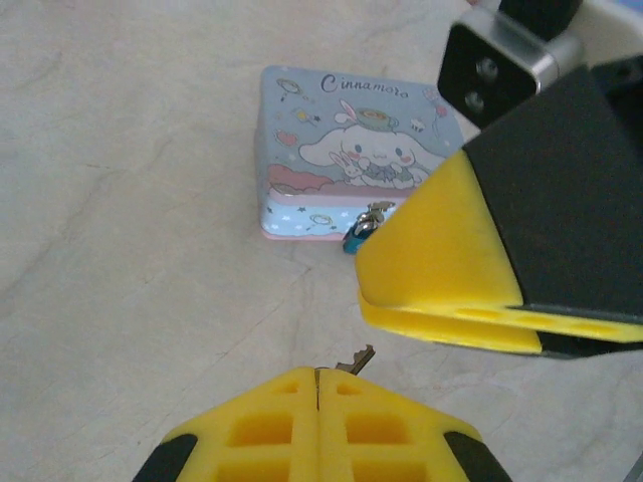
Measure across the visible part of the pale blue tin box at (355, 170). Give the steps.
Actual size ≈ 13.5 cm
Opposite edges: (349, 228), (365, 77)
Size in the image = sqrt((365 - 349)^2 + (228 - 77)^2) = 152 px
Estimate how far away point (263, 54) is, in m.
0.442
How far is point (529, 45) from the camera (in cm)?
13.2
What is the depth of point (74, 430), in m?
0.244
